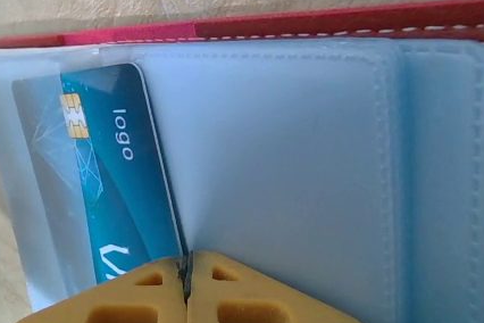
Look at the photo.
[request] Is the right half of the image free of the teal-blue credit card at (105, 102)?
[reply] yes
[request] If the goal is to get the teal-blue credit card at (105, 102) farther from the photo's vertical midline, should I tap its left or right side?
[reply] right
